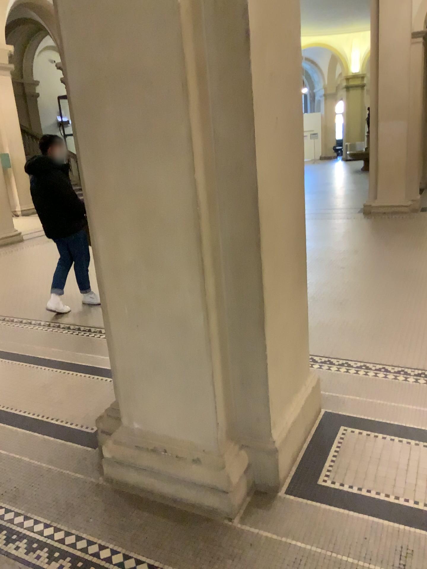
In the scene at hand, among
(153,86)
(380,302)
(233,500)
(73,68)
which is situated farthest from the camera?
(380,302)

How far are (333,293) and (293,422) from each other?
98.3 inches

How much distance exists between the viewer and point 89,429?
2.78 meters

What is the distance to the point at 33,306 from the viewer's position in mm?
4957

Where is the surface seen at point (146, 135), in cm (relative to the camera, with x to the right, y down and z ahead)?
(-25, -55, 180)

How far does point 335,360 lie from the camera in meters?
3.31

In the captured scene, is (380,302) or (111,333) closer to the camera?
(111,333)

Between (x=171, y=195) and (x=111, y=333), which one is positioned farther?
(x=111, y=333)

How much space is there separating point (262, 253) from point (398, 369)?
1.70 meters

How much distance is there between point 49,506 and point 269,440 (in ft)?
3.47

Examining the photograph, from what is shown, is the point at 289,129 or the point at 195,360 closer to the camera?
the point at 195,360

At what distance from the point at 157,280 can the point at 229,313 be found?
34 cm

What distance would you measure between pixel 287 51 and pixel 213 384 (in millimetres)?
1495

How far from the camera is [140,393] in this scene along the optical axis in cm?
222

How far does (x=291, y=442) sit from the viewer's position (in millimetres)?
2344

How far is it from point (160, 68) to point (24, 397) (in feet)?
7.95

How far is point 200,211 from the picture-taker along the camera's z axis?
1847 millimetres

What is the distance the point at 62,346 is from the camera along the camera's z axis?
3945mm

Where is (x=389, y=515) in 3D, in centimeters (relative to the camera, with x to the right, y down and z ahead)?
(73, 99, 196)

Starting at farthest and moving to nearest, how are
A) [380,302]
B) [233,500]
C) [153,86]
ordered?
[380,302] > [233,500] > [153,86]

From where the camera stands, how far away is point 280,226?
6.97 ft

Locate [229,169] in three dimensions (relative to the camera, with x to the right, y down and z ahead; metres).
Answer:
(0.07, -0.44, 1.89)

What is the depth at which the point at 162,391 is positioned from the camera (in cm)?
215
